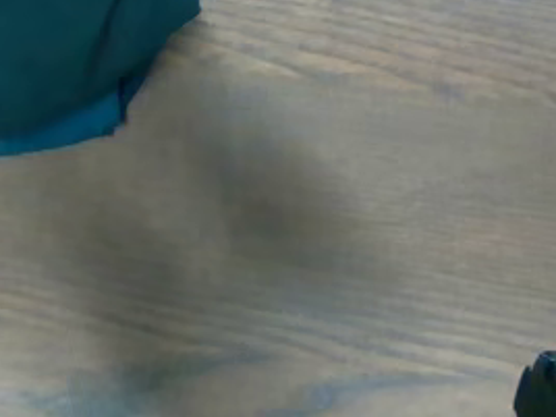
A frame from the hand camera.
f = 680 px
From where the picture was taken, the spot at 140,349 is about 35.8 cm away.
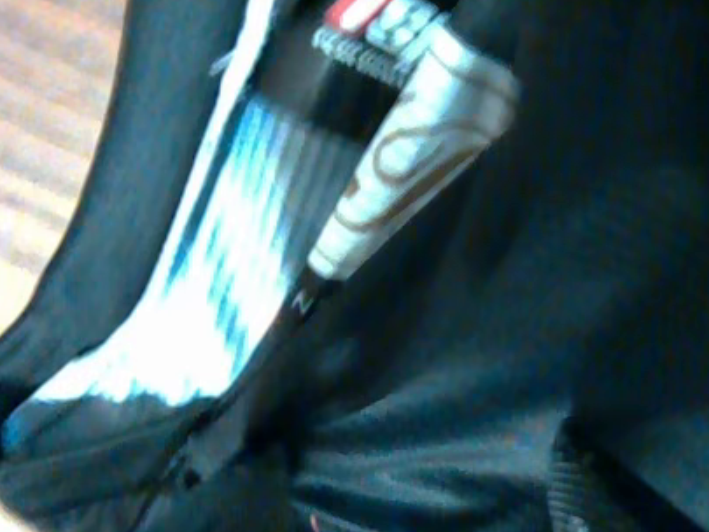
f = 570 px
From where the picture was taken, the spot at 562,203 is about 8.2 cm away.
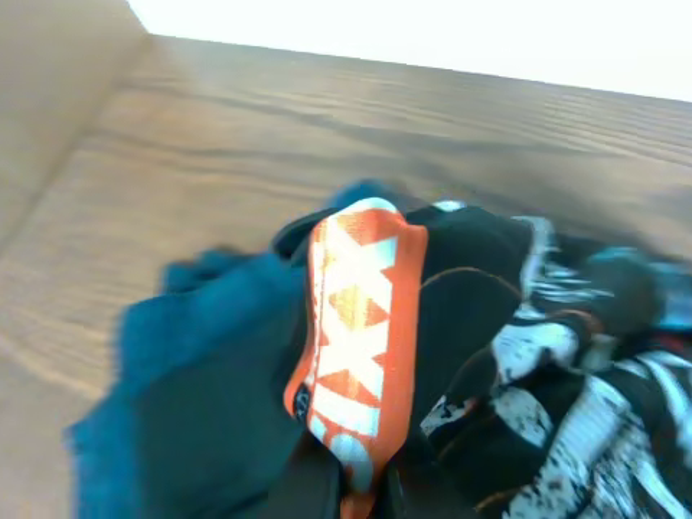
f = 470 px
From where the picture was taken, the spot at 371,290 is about 7.3 cm away.
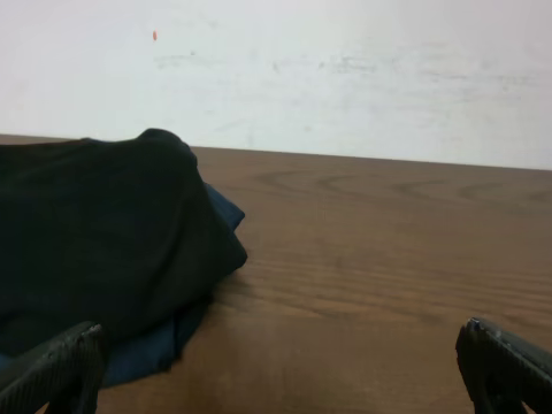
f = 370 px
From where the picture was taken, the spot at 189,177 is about 25.6 cm away.
